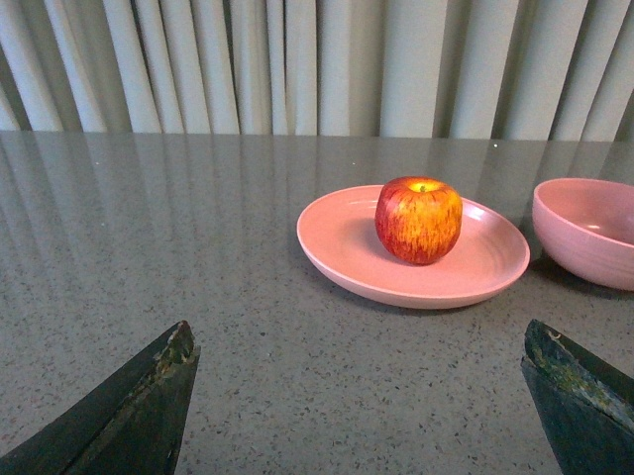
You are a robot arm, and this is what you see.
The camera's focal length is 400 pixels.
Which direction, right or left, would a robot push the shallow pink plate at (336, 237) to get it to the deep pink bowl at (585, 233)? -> right
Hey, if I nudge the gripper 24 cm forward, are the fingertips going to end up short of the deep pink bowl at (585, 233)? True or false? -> False.
